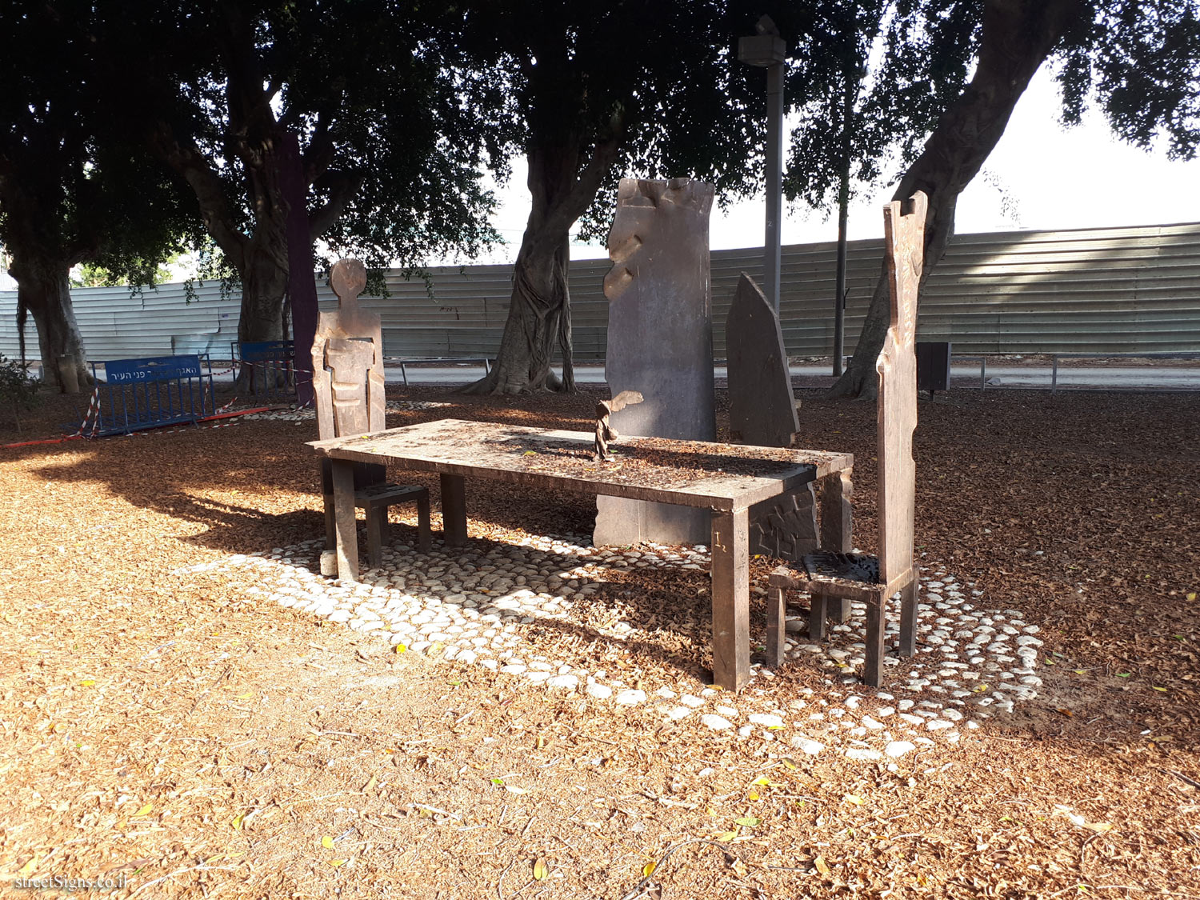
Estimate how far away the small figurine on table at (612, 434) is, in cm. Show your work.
Edges: (631, 390), (595, 460)
Actual size ≈ 37.4 cm
Apparent size = √((631 - 595)² + (460 - 390)²) = 79 px
Focal length ≈ 920 px
Depth = focal length × actual size / apparent size = 920 × 37.4 / 79 = 435.5 cm
